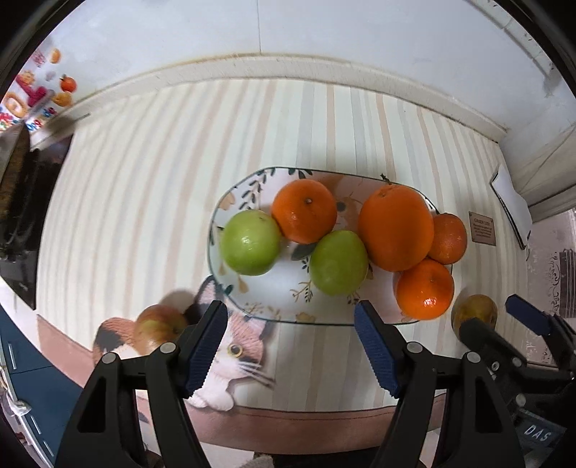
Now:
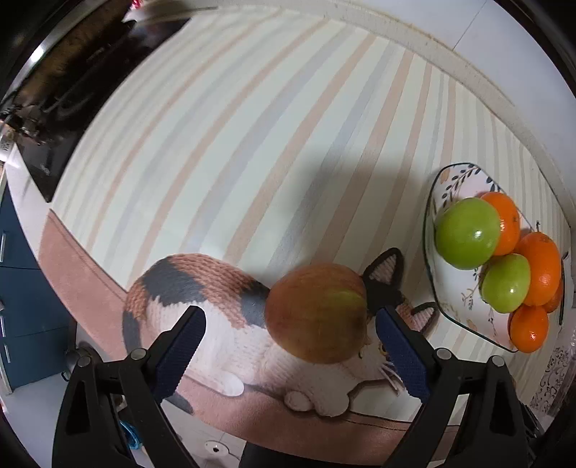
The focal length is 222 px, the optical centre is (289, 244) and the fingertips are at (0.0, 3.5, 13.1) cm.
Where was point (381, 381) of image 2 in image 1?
[246, 378]
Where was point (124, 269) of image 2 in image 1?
[86, 338]
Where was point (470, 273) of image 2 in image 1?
[298, 268]
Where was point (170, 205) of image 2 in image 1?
[93, 293]
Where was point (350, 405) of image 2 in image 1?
[234, 400]
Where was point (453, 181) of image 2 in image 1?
[246, 197]
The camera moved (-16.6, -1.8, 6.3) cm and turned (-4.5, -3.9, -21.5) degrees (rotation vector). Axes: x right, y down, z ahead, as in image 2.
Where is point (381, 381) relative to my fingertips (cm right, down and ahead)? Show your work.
Match in image 1: (246, 378)
Lens distortion: too large to triangulate
Estimated depth ≈ 16.3 cm
Right of the camera ≈ 8.5 cm
Down from the camera ≈ 12.7 cm
Offset = (right, down, depth) − fingertips = (8.5, 12.7, 16.3) − (0.0, 3.5, 13.1) = (8.5, 9.2, 3.2) cm
Between the fingers? no
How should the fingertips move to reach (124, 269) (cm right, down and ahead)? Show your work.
Match in image 1: (86, 338)
Lens distortion: too large to triangulate
Estimated depth ≈ 17.0 cm
Right of the camera ≈ -16.0 cm
Down from the camera ≈ 2.5 cm
Offset = (right, down, depth) − fingertips = (-16.0, 2.5, 17.0) − (0.0, 3.5, 13.1) = (-16.0, -1.0, 3.9) cm
Between the fingers? no
